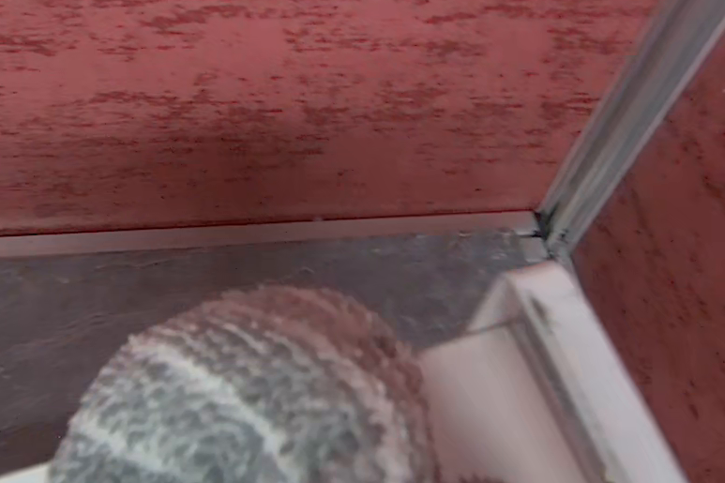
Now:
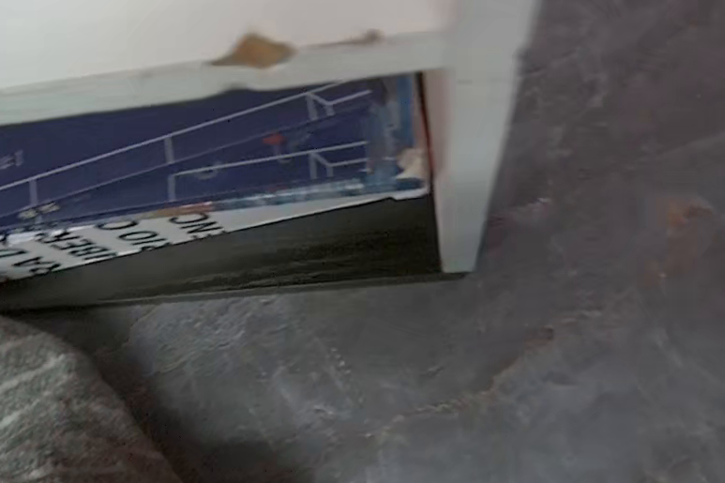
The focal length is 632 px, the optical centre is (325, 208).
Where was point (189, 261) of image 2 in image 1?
out of view
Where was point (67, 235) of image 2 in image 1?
out of view
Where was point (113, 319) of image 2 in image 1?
out of view
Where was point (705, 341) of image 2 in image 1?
out of view
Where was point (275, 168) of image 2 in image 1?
out of view
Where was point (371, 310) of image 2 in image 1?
out of view
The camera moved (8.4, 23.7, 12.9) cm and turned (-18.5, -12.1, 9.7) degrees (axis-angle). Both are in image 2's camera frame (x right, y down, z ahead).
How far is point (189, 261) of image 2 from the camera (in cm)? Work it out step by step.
In image 1: out of view, so can't triangulate
Estimated depth ≈ 28.3 cm
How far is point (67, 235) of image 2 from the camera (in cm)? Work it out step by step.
In image 1: out of view, so can't triangulate
Estimated depth ≈ 24.6 cm
